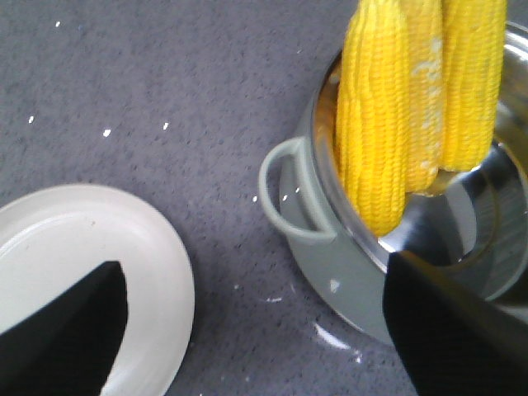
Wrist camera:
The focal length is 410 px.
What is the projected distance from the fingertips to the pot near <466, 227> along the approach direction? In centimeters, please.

About 21.5 cm.

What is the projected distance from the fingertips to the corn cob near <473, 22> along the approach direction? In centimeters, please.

About 19.7 cm.

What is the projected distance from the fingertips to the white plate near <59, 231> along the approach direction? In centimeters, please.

About 20.8 cm.

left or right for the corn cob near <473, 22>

Right.

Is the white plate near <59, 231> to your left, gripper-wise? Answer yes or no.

Yes.

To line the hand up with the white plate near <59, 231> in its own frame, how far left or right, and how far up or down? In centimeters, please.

Left 16.1 cm and down 9.5 cm.

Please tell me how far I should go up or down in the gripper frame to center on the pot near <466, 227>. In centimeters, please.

Down 9.8 cm.

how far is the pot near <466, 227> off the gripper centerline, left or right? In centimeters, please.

Right 18.7 cm.

